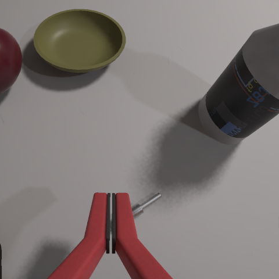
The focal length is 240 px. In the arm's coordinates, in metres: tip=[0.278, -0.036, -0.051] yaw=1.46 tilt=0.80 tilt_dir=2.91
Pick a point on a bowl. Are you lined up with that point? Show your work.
Bowl: at (79, 40)
Spot straight below the gripper: (102, 210)
Gap right in the picture: about -0.027 m
Gap up in the picture: about 0.153 m
Picture right, in the arm's axes = (cos(yaw), sin(yaw)) = (cos(1.46), sin(1.46)) = (0.111, 0.994)
Picture up, in the arm's axes = (-sin(yaw), cos(yaw)) = (-0.994, 0.111)
Move = gap right * picture right + gap up * picture up = -0.027 * (0.111, 0.994) + 0.153 * (-0.994, 0.111) = (-0.155, -0.010) m
Goal = tip + move = (0.278, -0.036) + (-0.155, -0.010) = (0.123, -0.046) m
Length of the move = sqrt((-0.155)^2 + (-0.010)^2) = 0.155 m
Lined up (within 0.02 m)? 0.155 >= 0.02, so no
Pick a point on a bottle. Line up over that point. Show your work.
Bottle: at (264, 76)
Spot straight below the gripper: (102, 210)
Gap right in the picture: about 0.089 m
Gap up in the picture: about 0.065 m
Picture right, in the arm's axes = (cos(yaw), sin(yaw)) = (cos(1.46), sin(1.46)) = (0.111, 0.994)
Picture up, in the arm's axes = (-sin(yaw), cos(yaw)) = (-0.994, 0.111)
Move = gap right * picture right + gap up * picture up = 0.089 * (0.111, 0.994) + 0.065 * (-0.994, 0.111) = (-0.055, 0.096) m
Goal = tip + move = (0.278, -0.036) + (-0.055, 0.096) = (0.223, 0.060) m
Length of the move = sqrt((-0.055)^2 + 0.096^2) = 0.111 m
Lined up already (within 0.02 m)? 0.111 >= 0.02, so no
